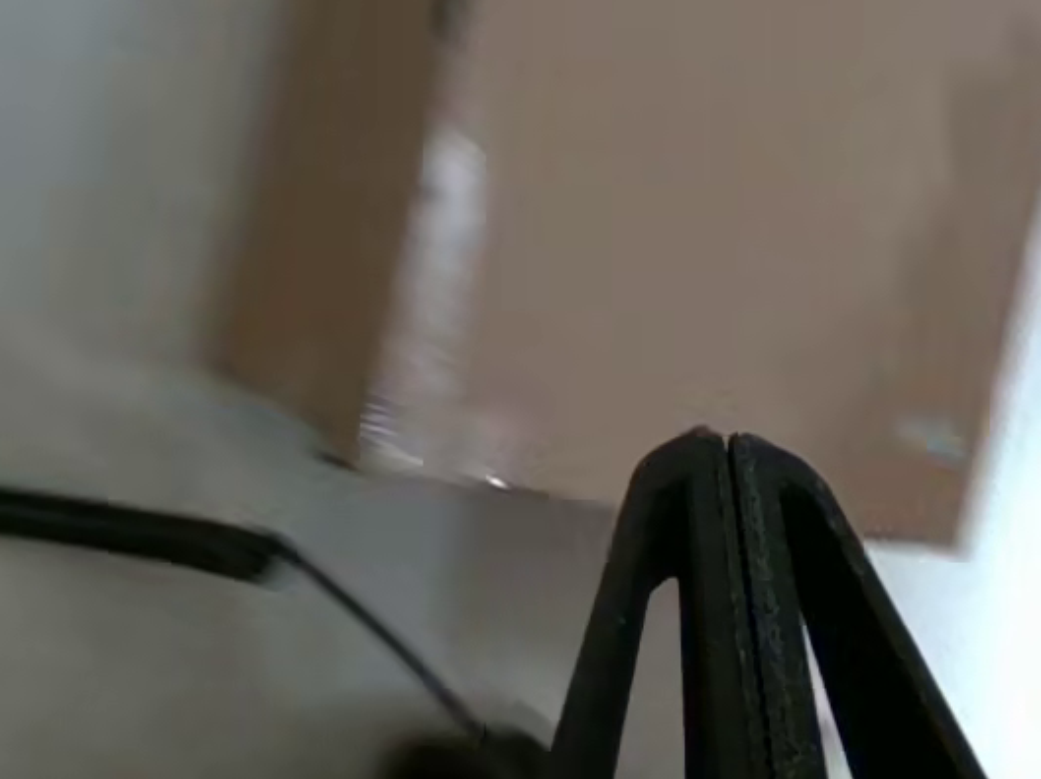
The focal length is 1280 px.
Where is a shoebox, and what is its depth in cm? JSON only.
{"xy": [711, 162], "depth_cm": 51.3}
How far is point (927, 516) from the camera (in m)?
0.640
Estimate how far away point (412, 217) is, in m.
0.454
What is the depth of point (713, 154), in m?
0.512
